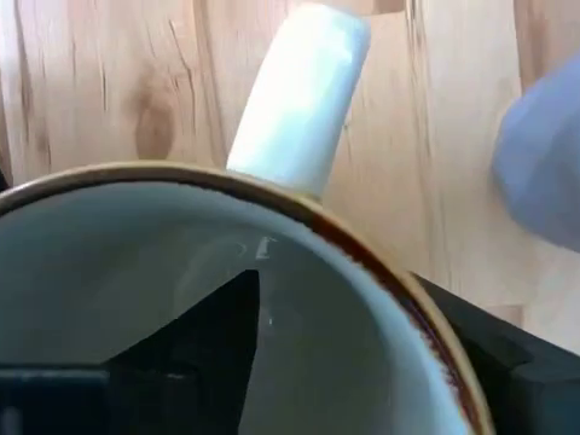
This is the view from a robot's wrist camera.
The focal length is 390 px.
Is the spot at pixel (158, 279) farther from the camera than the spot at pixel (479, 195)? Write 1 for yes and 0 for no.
0
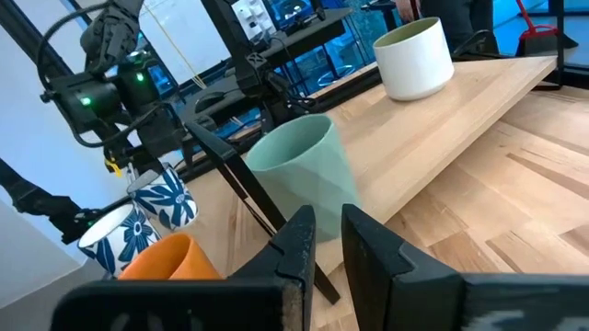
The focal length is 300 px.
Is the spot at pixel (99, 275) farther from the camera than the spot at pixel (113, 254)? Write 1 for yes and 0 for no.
1
